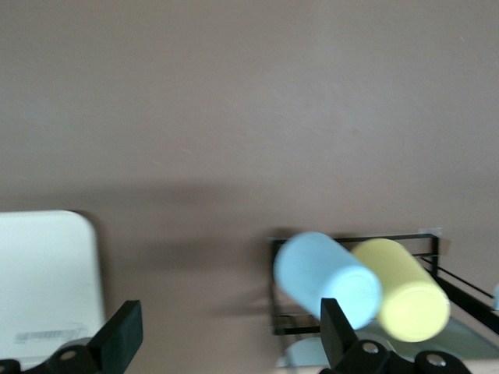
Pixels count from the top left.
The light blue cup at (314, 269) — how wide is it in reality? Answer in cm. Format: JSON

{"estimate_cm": 6.7}

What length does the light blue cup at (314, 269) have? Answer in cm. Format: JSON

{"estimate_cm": 11.8}

